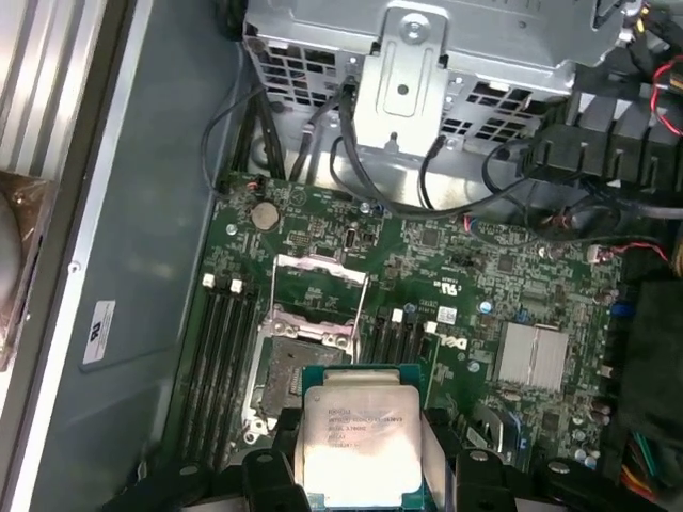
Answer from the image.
**Who is nearer to the camera, the spot at pixel (673, 113) or the spot at pixel (79, 368)?**
the spot at pixel (79, 368)

**Camera-wise, the spot at pixel (650, 238) or the spot at pixel (51, 238), which is closer?**
the spot at pixel (51, 238)

**Determine whether the spot at pixel (599, 234) is positioned at a distance of less than 500 mm from the camera.**
yes

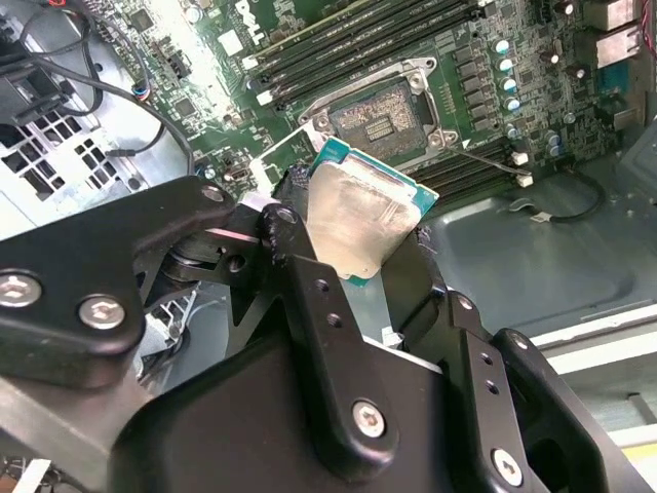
**Who is nearer to the camera, the spot at pixel (16, 19) or the spot at pixel (480, 442)?**
the spot at pixel (480, 442)

**Camera-wise, the spot at pixel (533, 90) or the spot at pixel (448, 402), which is closer?**
the spot at pixel (448, 402)

**Determine whether the spot at pixel (210, 126) is positioned at a distance of less than 500 mm from the camera.**
yes

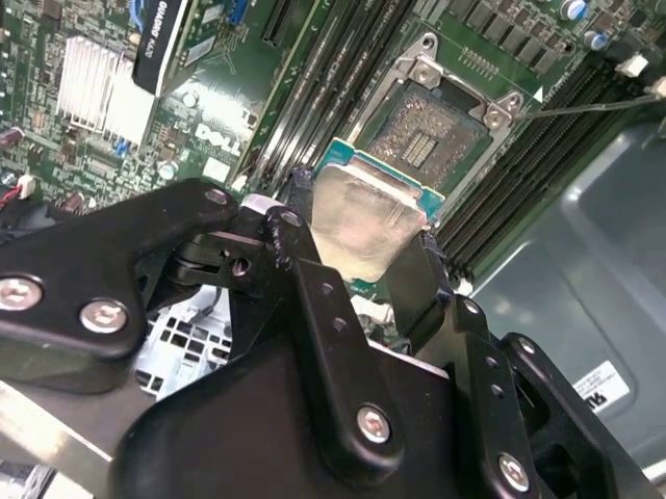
**Who is nearer to the camera, the spot at pixel (546, 241) or the spot at pixel (132, 54)?**
the spot at pixel (132, 54)

**Camera-wise, the spot at pixel (488, 15) or the spot at pixel (87, 218), which is closer?**
the spot at pixel (87, 218)

**Determine whether the spot at pixel (511, 247) is positioned at a distance of less than 500 mm from the camera.**
yes

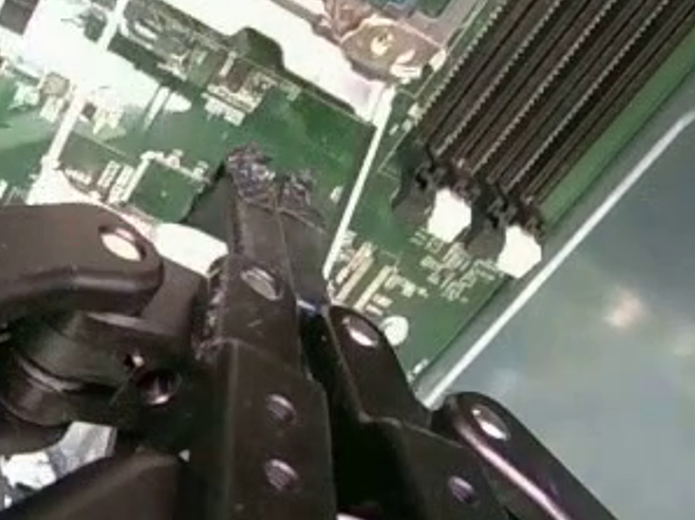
**Who is nearer to the camera, the spot at pixel (173, 350) or the spot at pixel (574, 141)?**
the spot at pixel (173, 350)

**Camera-wise, the spot at pixel (570, 271) or the spot at pixel (141, 332), which is closer?**
the spot at pixel (141, 332)

**Determine whether the spot at pixel (665, 15) is positioned at a distance of less than 440 mm from the camera.**
yes

